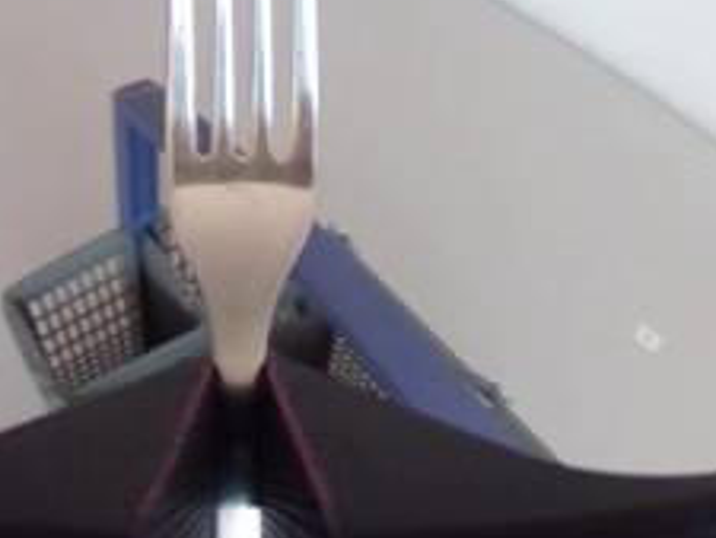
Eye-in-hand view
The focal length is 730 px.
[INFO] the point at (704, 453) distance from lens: 16.8 inches
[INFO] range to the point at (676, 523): 1.8 inches
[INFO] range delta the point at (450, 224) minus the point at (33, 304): 8.5 inches
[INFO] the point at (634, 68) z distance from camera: 26.9 inches
